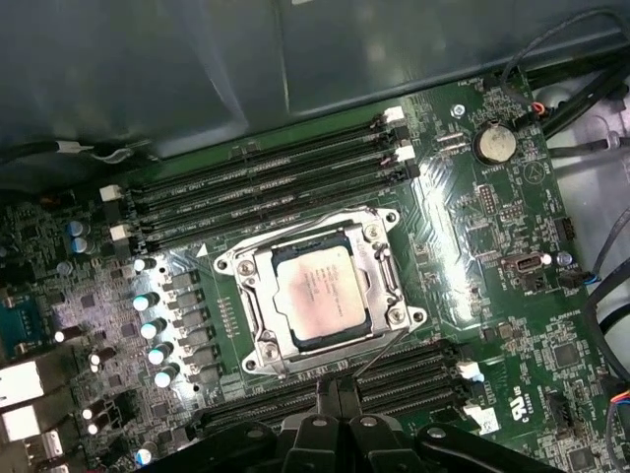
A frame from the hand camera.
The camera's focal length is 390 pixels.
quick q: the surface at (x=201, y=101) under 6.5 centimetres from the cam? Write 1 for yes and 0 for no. 0
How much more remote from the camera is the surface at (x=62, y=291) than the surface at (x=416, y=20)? 6.9 centimetres
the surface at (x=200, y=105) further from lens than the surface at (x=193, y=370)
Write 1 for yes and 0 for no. 0
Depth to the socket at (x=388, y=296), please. 20.9 centimetres
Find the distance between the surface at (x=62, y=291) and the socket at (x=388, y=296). 17.6 centimetres
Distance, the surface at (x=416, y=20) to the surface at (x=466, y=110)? 9.0 centimetres
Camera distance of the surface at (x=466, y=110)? 21.6 centimetres
